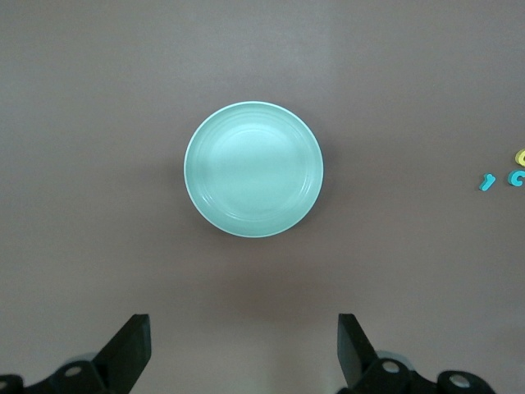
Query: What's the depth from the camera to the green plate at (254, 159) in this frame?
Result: Depth: 46.9 cm.
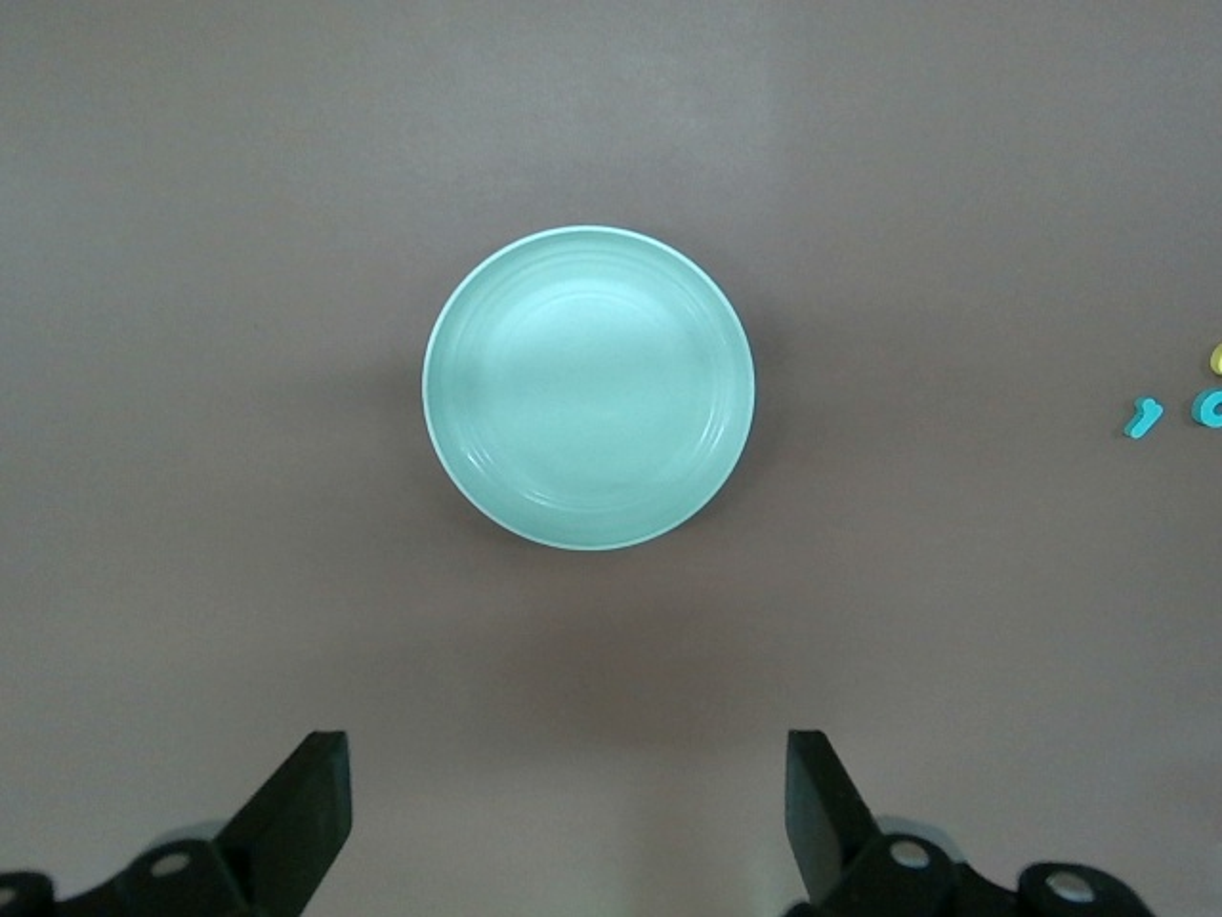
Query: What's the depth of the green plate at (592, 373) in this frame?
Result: Depth: 46.0 cm.
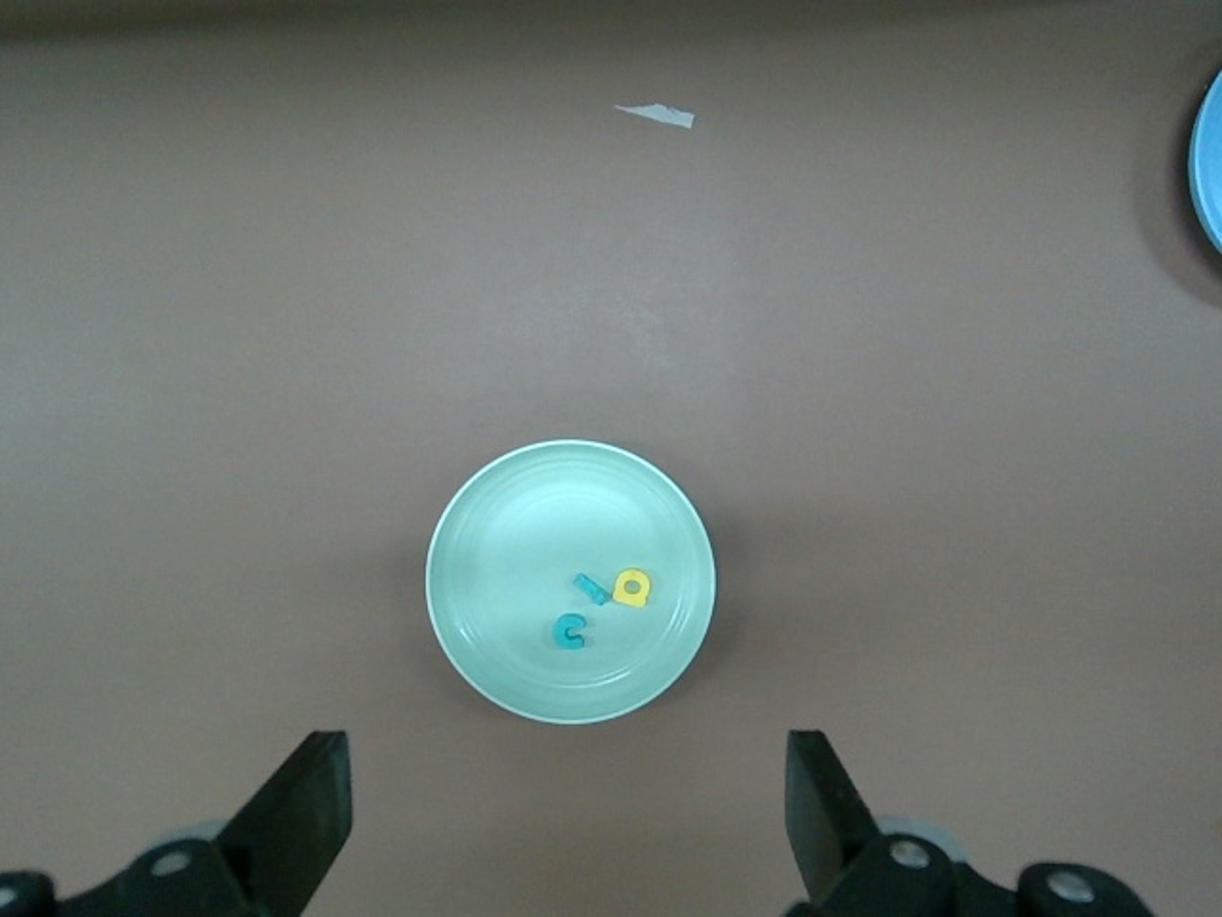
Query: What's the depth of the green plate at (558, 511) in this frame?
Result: Depth: 52.4 cm.
